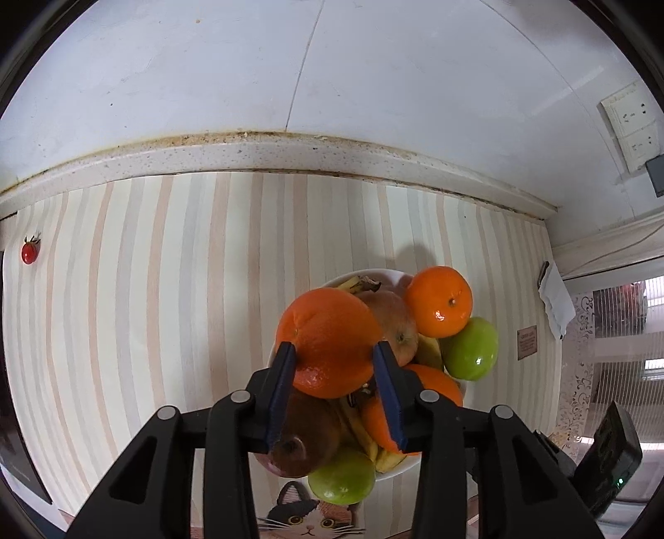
> I need to know which of the spot at (185, 219) and the spot at (518, 216) is farther from the camera.
the spot at (518, 216)
> Distance from the spot at (467, 225) to the spot at (208, 190) in centimeters?
32.9 cm
> what is distance of the spot at (467, 225) to the camera
Report lengths in centimeters.
31.7 cm
> What depth does the camera see the spot at (278, 285) at in centimeters?
23.1 cm
